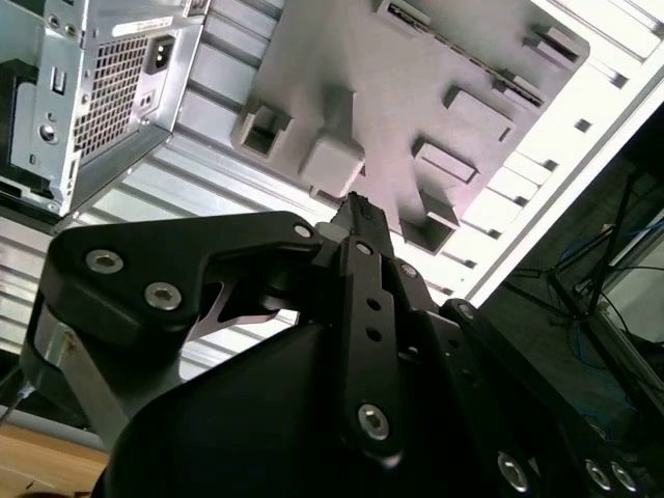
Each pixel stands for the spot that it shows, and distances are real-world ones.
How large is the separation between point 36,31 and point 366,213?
6.47 inches

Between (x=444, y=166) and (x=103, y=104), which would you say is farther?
(x=444, y=166)

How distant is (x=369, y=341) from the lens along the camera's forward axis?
84mm

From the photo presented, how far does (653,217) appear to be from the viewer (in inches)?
40.88

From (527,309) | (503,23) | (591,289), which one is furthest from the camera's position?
(527,309)

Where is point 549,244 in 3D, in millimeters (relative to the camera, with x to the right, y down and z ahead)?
(707, -4, 1323)

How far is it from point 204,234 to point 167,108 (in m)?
0.285

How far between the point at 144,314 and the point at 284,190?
32.0cm

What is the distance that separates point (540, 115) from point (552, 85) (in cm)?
2.4

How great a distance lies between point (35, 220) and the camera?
20.9 centimetres

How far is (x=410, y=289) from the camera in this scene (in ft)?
0.395

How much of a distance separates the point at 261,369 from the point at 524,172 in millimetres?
357

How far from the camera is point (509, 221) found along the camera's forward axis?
0.392 meters

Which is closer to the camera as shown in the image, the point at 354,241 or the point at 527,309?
the point at 354,241

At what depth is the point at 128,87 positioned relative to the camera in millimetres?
263

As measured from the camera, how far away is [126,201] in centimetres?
39.6

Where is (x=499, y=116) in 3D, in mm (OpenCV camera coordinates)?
(133, -102, 323)

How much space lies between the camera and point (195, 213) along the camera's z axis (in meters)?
0.399

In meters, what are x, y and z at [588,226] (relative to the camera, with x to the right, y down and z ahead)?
(0.816, -0.060, 1.289)

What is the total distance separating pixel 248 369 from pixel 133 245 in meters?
0.036

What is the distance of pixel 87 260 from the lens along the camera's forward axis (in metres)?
0.075

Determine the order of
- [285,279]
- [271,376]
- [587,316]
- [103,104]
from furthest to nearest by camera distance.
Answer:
[587,316]
[103,104]
[285,279]
[271,376]

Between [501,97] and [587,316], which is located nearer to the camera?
[501,97]
